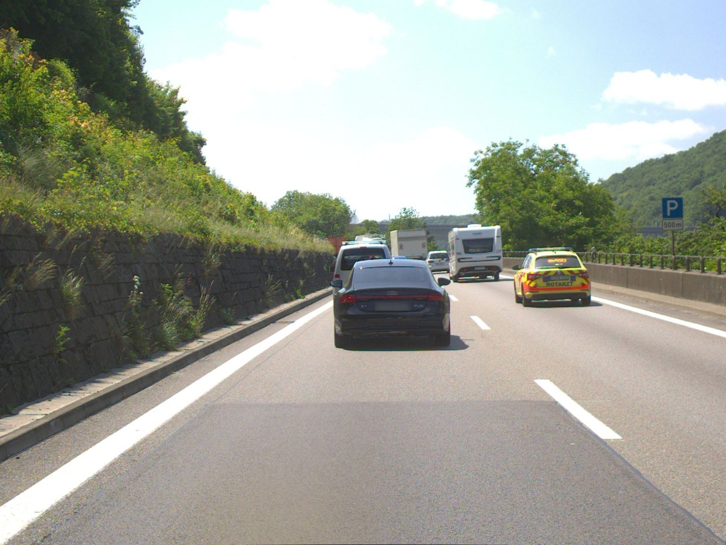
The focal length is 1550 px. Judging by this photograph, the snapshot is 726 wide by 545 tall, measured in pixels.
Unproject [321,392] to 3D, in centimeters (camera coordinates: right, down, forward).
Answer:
(-46, 132, 1723)

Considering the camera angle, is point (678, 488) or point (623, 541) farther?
point (678, 488)

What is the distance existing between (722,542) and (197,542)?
279 cm

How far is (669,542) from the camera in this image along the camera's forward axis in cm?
833

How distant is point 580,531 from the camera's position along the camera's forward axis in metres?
8.65

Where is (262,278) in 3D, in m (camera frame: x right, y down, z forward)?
(-2.45, 0.14, 38.23)

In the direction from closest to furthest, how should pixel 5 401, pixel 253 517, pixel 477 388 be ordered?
pixel 253 517 < pixel 5 401 < pixel 477 388

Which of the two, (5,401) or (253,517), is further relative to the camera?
(5,401)

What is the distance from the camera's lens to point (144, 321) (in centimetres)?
2045

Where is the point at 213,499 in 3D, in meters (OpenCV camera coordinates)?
(-0.93, 1.40, 9.66)

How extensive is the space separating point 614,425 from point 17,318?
18.2 ft

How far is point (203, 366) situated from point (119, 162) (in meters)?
15.4

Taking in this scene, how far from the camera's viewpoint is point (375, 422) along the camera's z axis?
14.3 m

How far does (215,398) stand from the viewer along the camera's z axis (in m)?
16.6

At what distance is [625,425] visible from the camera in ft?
45.5

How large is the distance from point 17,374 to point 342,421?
2937 mm

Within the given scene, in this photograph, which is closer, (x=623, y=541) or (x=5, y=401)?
(x=623, y=541)

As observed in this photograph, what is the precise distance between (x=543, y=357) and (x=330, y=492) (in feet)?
42.7

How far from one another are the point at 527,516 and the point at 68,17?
224 ft

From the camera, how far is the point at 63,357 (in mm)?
15833

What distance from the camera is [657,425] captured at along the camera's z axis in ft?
45.4

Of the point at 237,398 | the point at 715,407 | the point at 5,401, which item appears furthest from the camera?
the point at 237,398

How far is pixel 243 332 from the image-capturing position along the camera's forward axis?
27841 millimetres
